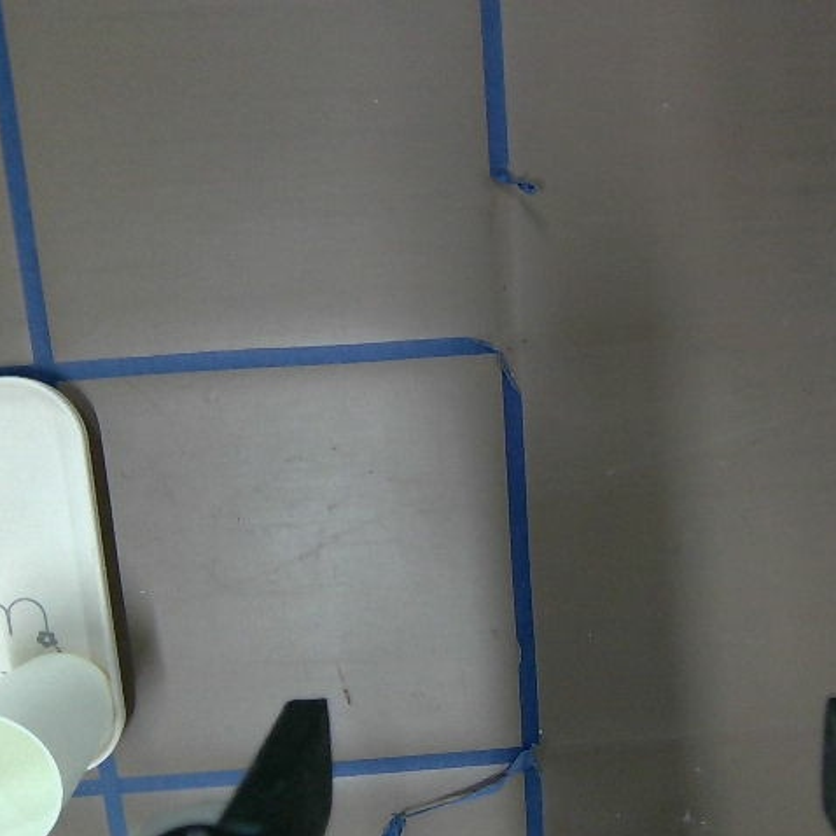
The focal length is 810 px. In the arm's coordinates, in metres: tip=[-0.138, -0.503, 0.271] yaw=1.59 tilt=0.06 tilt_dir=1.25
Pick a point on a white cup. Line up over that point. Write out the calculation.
White cup: at (34, 730)
Going straight down, the gripper lands at: (520, 460)
Gap right in the image ~ -0.229 m
Gap up in the image ~ -0.105 m
Image right, in the arm's axes = (cos(yaw), sin(yaw)) = (cos(1.59), sin(1.59)) = (-0.019, 1.000)
Image up, in the arm's axes = (-sin(yaw), cos(yaw)) = (-1.000, -0.019)
Move = gap right * image right + gap up * image up = -0.229 * (-0.019, 1.000) + (-0.105) * (-1.000, -0.019) = (0.109, -0.227) m
Goal = tip + move = (-0.138, -0.503) + (0.109, -0.227) = (-0.029, -0.730) m
Length of the move = sqrt(0.109**2 + (-0.227)**2) = 0.252 m
Lined up to begin with (within 0.02 m)? 0.252 >= 0.02, so no
